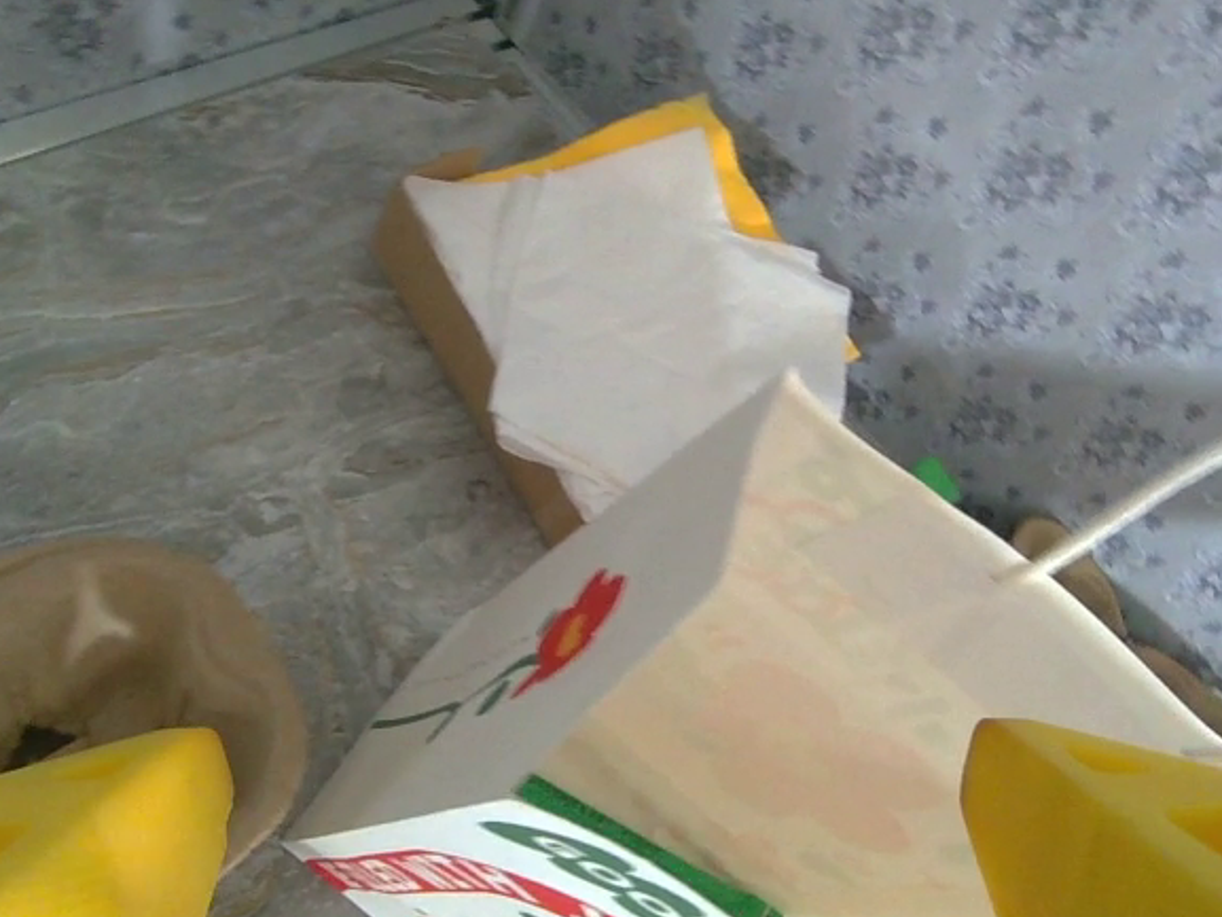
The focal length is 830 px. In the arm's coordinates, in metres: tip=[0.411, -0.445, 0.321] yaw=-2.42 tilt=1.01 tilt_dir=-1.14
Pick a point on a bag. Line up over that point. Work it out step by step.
Bag: pixel (755, 663)
Going straight down, the gripper lands at: (284, 867)
Offset right in the picture ≈ 0.122 m
Offset up in the picture ≈ 0.058 m
Picture right, in the arm's axes = (cos(yaw), sin(yaw)) = (cos(-2.42), sin(-2.42)) = (-0.751, -0.661)
Picture up, in the arm's axes = (-sin(yaw), cos(yaw)) = (0.661, -0.751)
Move = offset right × picture right + offset up × picture up = 0.122 × (-0.751, -0.661) + 0.058 × (0.661, -0.751) = (-0.053, -0.124) m
Target = tip + move = (0.411, -0.445) + (-0.053, -0.124) = (0.358, -0.569) m
Length of the move = √((-0.053)² + (-0.124)²) = 0.135 m
Lined up to begin with (within 0.02 m)? 0.135 ≥ 0.02, so no
